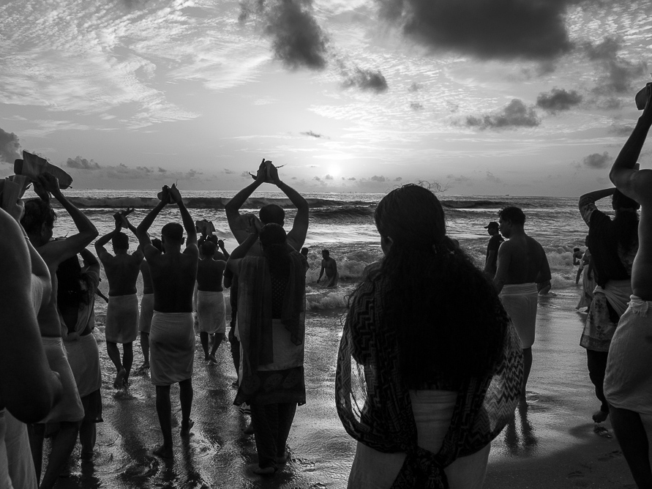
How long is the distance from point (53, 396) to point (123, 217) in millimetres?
4407

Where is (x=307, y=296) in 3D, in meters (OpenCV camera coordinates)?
(-0.45, 1.26, 13.24)

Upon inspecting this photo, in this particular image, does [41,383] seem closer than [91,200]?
Yes

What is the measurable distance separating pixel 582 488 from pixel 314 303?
28.1ft

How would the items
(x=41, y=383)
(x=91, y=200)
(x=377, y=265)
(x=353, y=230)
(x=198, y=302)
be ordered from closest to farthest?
(x=41, y=383), (x=377, y=265), (x=198, y=302), (x=353, y=230), (x=91, y=200)

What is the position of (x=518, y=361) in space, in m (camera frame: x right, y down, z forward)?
(0.79, 0.48, 2.25)

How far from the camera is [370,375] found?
2105 millimetres

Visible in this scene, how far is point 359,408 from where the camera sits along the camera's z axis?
2191 millimetres

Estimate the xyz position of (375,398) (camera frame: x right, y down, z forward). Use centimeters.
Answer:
(19, 60, 211)

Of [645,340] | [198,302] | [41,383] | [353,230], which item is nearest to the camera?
[41,383]

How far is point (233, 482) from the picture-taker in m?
4.19

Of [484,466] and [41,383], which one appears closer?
[41,383]

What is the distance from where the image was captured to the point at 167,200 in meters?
5.00

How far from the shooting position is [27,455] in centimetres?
210

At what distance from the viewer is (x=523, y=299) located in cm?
588

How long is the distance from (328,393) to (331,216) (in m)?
42.1

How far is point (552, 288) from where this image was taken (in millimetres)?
14398

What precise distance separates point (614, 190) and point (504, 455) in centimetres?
234

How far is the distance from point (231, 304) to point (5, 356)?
17.7ft

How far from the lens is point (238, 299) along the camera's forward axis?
4.40 meters

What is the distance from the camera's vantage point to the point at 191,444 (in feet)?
16.1

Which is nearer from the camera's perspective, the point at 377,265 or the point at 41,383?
the point at 41,383

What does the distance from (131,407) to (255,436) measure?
2.25 meters
